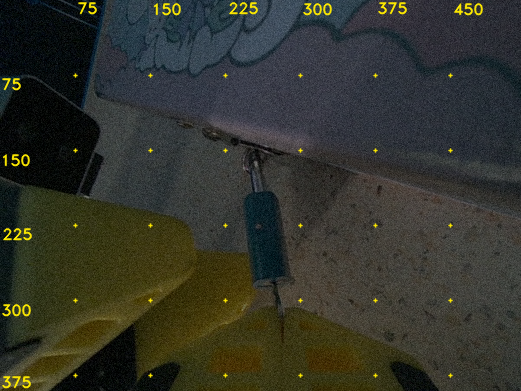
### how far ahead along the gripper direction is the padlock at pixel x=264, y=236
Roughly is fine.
Something like 1 centimeter.

